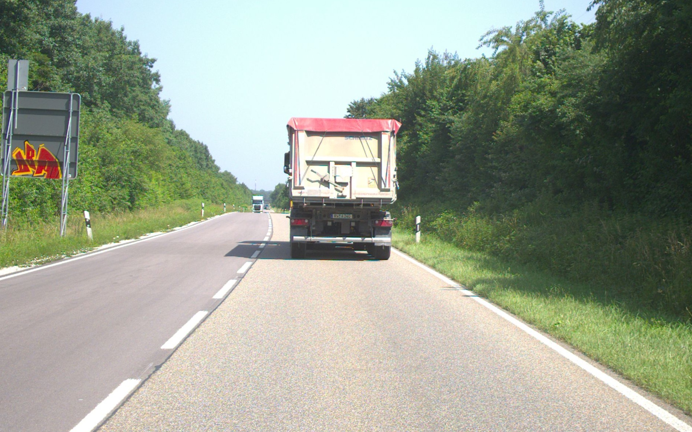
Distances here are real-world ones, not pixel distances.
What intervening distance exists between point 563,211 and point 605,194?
1.21 metres

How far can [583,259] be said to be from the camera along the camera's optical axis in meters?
24.2

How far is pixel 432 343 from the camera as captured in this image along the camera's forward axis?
13.4 m

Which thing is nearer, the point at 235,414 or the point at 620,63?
the point at 235,414

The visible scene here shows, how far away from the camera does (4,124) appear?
139 feet

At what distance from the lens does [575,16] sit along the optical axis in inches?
1896

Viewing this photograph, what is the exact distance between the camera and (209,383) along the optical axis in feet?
34.2

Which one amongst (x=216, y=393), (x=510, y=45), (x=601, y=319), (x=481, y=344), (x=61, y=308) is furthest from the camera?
(x=510, y=45)

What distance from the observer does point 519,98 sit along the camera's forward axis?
47949 millimetres

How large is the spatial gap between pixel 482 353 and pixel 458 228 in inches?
1288

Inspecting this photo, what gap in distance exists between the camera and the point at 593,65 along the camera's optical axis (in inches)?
1267

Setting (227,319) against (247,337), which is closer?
(247,337)

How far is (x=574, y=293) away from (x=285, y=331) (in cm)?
705

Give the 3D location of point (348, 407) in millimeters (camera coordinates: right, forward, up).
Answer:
(18, 9210, -1380)

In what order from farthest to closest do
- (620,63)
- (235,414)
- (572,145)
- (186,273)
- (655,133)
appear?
(572,145)
(620,63)
(655,133)
(186,273)
(235,414)

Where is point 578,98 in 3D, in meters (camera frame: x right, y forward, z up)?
(6.03, 32.80, 3.02)

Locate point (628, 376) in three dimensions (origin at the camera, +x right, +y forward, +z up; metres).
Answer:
(2.47, 11.10, -1.40)

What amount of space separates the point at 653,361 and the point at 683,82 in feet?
58.3

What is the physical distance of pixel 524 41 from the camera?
156 feet

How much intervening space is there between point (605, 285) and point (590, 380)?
10334 millimetres

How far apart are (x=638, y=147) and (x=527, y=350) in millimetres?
18171

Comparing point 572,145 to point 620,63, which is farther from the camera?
point 572,145

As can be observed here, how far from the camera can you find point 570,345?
13329 mm
